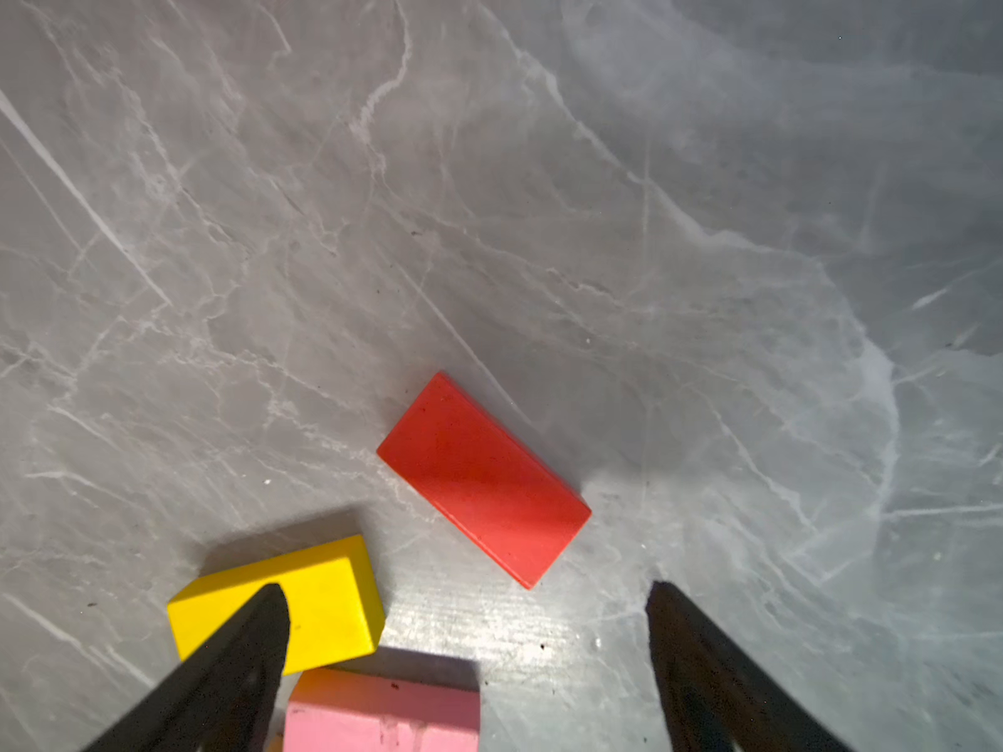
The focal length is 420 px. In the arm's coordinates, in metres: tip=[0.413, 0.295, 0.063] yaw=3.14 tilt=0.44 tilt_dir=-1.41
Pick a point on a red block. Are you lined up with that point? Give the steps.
Red block: pixel (483, 478)
Where the gripper would land: (471, 543)
Gap right in the picture ≈ 0.003 m
Gap up in the picture ≈ 0.018 m
Picture right, in the arm's axes = (cos(yaw), sin(yaw)) = (cos(3.14), sin(3.14)) = (-1.000, 0.002)
Picture up, in the arm's axes = (-sin(yaw), cos(yaw)) = (-0.002, -1.000)
Move = gap right × picture right + gap up × picture up = 0.003 × (-1.000, 0.002) + 0.018 × (-0.002, -1.000) = (-0.003, -0.018) m
Goal = tip + move = (0.413, 0.295) + (-0.003, -0.018) = (0.410, 0.277) m
Length of the move = √((-0.003)² + (-0.018)²) = 0.018 m
Lined up (within 0.02 m)? 0.018 < 0.02, so yes
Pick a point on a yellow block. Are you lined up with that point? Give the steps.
Yellow block: pixel (328, 586)
Where the gripper would land: (471, 543)
Gap right in the picture ≈ -0.044 m
Gap up in the picture ≈ -0.014 m
Picture right, in the arm's axes = (cos(yaw), sin(yaw)) = (cos(3.14), sin(3.14)) = (-1.000, 0.002)
Picture up, in the arm's axes = (-sin(yaw), cos(yaw)) = (-0.002, -1.000)
Move = gap right × picture right + gap up × picture up = -0.044 × (-1.000, 0.002) + (-0.014) × (-0.002, -1.000) = (0.044, 0.014) m
Goal = tip + move = (0.413, 0.295) + (0.044, 0.014) = (0.457, 0.309) m
Length of the move = √(0.044² + 0.014²) = 0.046 m
Lined up (within 0.02 m)? 0.046 ≥ 0.02, so no
